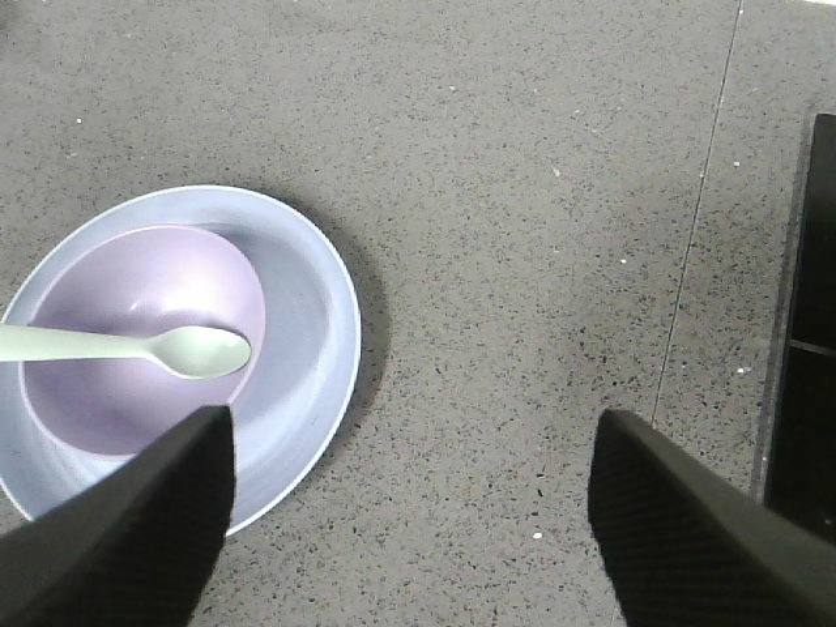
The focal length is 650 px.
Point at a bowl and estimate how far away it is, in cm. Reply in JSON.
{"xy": [149, 281], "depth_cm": 39.3}
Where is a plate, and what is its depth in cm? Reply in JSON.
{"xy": [291, 404], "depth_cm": 37.5}
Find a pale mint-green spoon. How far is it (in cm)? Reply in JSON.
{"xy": [190, 352], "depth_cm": 37.5}
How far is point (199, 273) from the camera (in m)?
0.39
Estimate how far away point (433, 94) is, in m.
0.47
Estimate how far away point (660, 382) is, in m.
0.37
